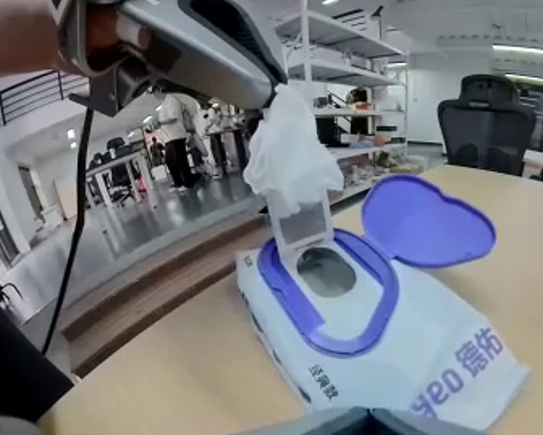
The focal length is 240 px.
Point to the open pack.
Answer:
[408, 351]

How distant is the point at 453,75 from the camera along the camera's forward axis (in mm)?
4160

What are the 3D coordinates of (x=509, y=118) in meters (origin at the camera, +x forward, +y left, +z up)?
(0.799, -1.029, 0.568)

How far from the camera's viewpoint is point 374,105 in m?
2.85

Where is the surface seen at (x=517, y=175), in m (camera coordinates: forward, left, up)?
(0.867, -1.211, 0.324)

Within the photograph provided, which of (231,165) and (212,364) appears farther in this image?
(231,165)

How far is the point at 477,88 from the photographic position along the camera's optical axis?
89.8 cm

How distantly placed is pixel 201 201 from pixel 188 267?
130.6 cm

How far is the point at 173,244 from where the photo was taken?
7.418 feet

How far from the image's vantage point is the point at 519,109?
745 millimetres

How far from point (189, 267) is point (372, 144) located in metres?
2.55

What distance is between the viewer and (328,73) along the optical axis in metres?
2.52

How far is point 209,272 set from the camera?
183.2 centimetres

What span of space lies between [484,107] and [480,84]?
122 millimetres

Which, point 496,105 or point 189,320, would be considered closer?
point 189,320

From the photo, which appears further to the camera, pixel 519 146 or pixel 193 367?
pixel 519 146

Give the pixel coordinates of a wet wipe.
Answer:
(291, 152)

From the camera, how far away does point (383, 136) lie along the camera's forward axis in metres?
3.06

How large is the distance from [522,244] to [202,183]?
14.710 ft
